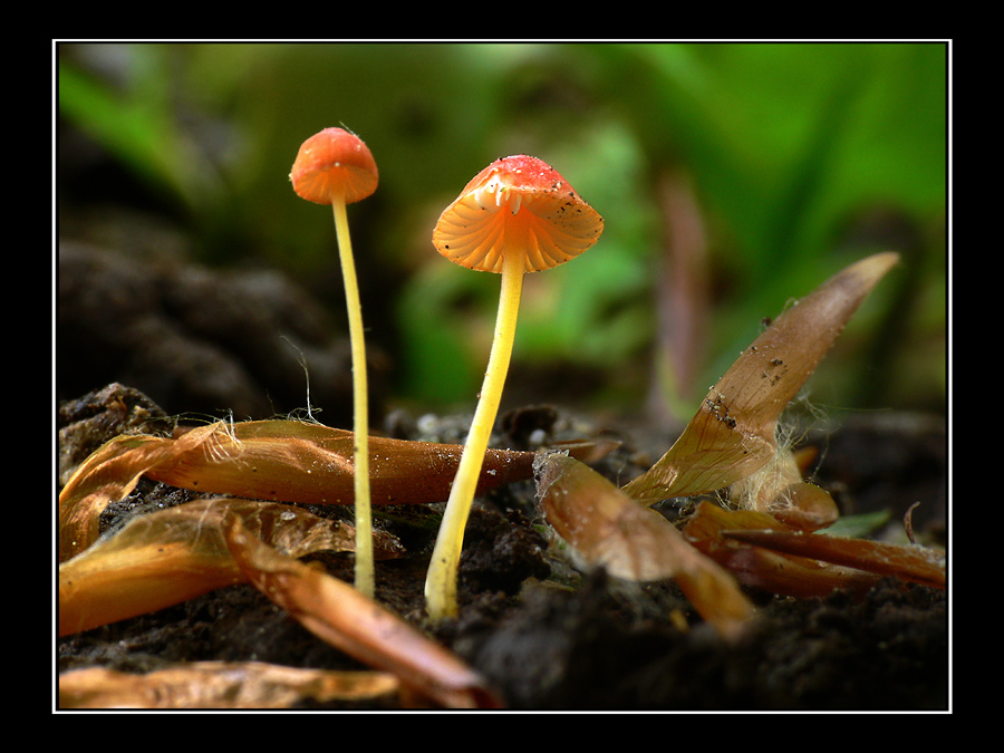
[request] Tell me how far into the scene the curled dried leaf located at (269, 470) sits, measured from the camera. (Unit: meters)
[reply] 0.087 m
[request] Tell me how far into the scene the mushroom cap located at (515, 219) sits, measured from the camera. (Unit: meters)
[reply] 0.087 m
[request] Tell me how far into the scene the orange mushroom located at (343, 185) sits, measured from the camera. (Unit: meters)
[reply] 0.084 m
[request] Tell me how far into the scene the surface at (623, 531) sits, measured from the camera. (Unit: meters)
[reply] 0.076 m
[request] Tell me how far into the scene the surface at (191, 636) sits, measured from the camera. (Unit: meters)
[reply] 0.081 m
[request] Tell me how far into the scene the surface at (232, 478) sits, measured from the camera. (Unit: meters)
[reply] 0.086 m
